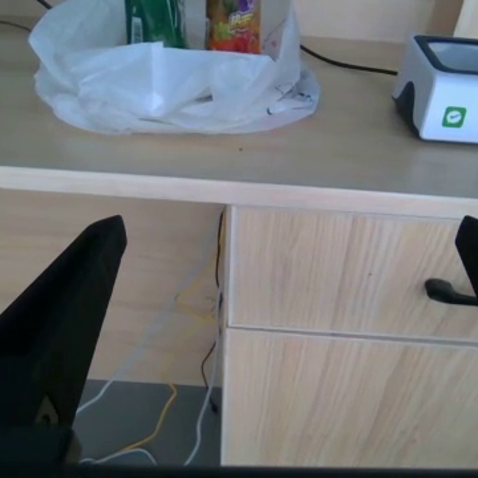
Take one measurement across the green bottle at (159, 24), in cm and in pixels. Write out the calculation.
Actual size ≈ 5.8 cm
Endpoints: (128, 24), (185, 24)
Apparent size = 185 − 128 = 57 px
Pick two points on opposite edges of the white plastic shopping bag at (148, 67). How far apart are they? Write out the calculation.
Actual size ≈ 23.2 cm
Endpoints: (40, 67), (303, 67)
Apparent size = 303 − 40 = 263 px
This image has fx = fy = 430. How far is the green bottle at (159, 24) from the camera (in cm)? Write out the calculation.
Distance = focal length × actual size ÷ apparent size = 430 × 5.8 ÷ 57 = 43.8 cm
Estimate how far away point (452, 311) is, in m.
0.378
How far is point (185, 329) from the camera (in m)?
1.046
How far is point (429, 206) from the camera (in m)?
0.310
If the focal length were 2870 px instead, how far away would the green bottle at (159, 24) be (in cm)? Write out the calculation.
Distance = focal length × actual size ÷ apparent size = 2870 × 5.8 ÷ 57 = 292.0 cm
